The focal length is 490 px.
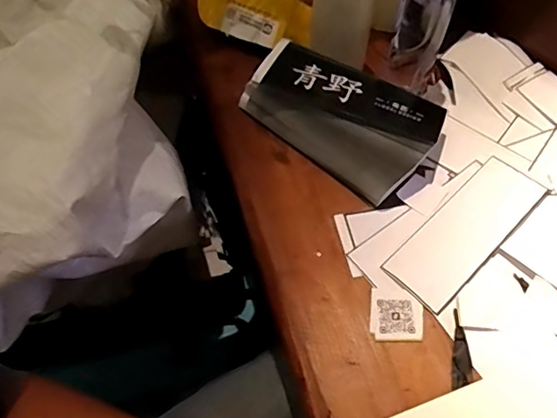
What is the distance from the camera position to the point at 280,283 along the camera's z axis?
1.599ft

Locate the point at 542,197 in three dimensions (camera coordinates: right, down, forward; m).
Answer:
(0.288, -0.012, 0.525)

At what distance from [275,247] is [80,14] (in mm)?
305

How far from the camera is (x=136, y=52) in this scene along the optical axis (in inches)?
19.92

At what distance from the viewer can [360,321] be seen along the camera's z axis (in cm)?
46.5

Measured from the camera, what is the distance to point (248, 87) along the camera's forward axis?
58.1cm

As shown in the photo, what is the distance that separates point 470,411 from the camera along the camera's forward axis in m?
0.412

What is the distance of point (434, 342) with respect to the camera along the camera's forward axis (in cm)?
45.2

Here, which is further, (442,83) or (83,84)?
(442,83)

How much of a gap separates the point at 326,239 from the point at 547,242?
0.751ft

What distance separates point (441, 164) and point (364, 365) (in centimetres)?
25.2

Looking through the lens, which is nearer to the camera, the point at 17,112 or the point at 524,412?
the point at 524,412

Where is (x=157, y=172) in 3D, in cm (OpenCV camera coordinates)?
(-13.6, -4.1, 56.4)

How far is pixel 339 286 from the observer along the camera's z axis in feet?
1.589

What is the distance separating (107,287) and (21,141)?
1.122 feet

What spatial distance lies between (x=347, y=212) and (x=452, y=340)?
168mm

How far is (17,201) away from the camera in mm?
443

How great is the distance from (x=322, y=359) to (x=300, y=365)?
2.1cm

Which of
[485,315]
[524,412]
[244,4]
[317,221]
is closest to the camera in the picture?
[524,412]

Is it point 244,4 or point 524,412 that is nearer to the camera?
point 524,412

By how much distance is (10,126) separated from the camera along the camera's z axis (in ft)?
1.513

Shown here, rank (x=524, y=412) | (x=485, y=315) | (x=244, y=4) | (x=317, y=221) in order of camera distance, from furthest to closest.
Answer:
(x=244, y=4) > (x=317, y=221) > (x=485, y=315) > (x=524, y=412)

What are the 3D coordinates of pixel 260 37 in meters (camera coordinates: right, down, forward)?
(-0.023, -0.221, 0.639)
